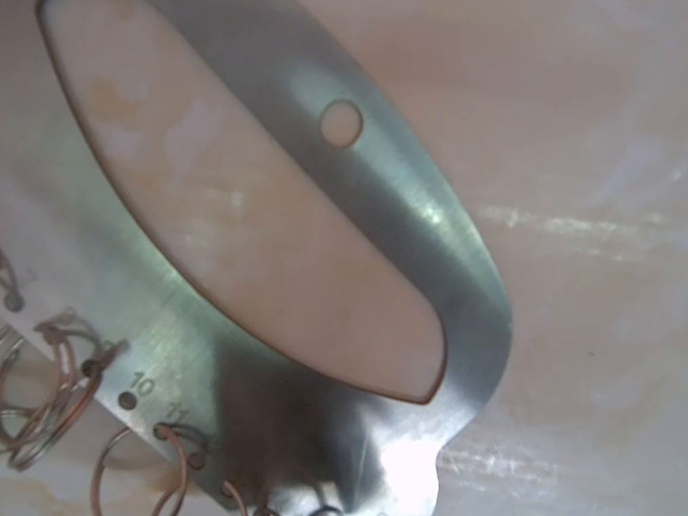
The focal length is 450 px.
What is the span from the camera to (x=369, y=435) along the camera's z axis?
102mm

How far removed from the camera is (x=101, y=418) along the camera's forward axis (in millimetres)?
98

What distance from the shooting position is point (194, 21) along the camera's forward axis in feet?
0.28

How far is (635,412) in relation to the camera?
105 millimetres

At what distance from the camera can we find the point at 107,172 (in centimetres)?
8.9

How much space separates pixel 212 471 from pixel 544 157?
9.5 centimetres

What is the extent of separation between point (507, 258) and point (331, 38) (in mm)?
53

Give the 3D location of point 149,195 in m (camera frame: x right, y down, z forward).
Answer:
(-0.040, -0.012, 0.090)

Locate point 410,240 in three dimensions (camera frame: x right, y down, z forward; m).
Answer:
(0.013, -0.003, 0.095)

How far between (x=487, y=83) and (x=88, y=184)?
8.0cm

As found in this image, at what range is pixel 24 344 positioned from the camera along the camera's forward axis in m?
0.09

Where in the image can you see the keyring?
(367, 189)

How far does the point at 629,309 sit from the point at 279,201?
0.08 m

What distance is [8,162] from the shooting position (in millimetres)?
87

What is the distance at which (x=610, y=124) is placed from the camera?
0.09m
